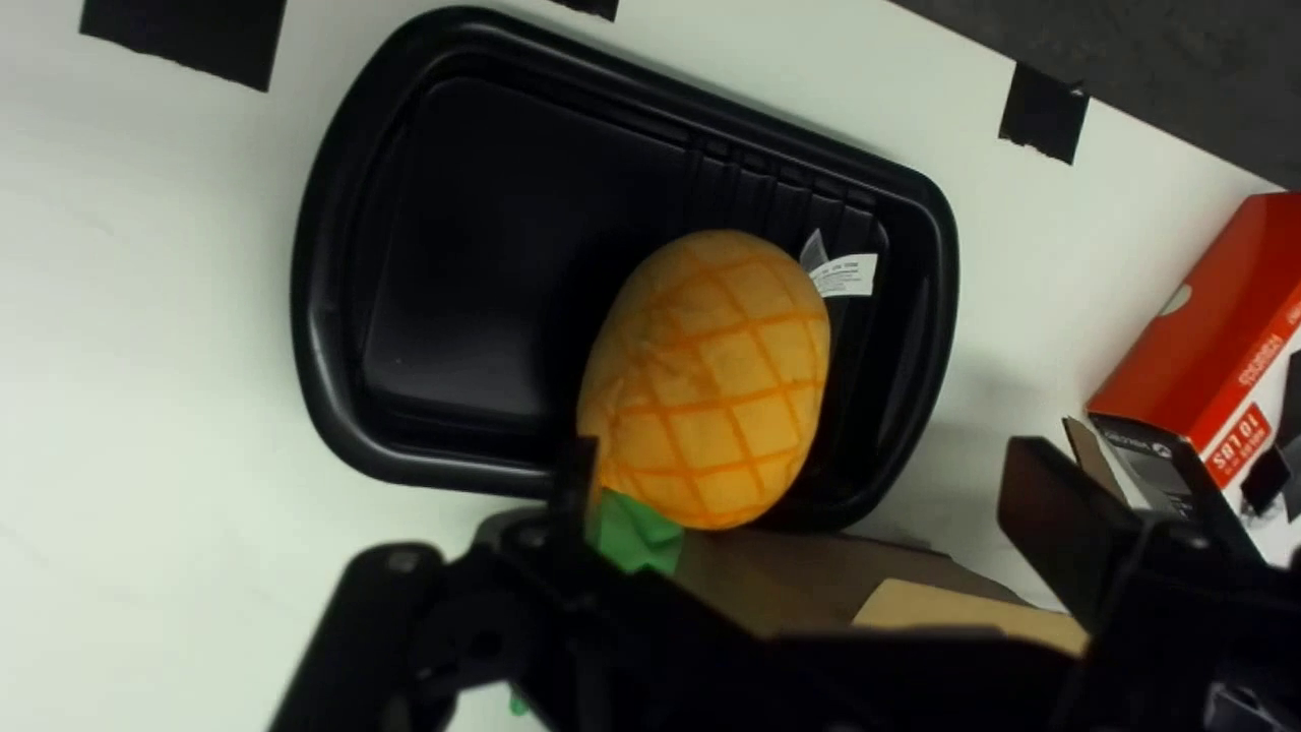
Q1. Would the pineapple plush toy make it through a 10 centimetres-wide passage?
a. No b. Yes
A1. b

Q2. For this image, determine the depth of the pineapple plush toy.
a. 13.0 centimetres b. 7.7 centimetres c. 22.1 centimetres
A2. c

